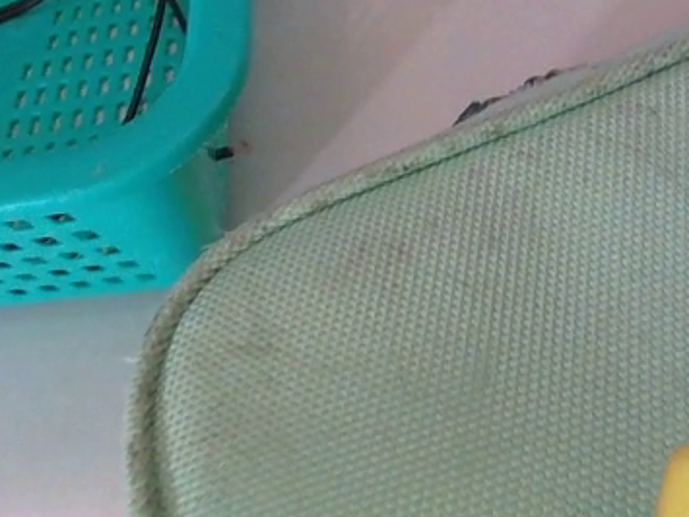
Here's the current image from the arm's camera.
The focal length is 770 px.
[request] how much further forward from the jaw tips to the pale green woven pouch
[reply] 1.0 inches.
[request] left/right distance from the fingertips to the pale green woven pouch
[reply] Right: 0.8 inches.
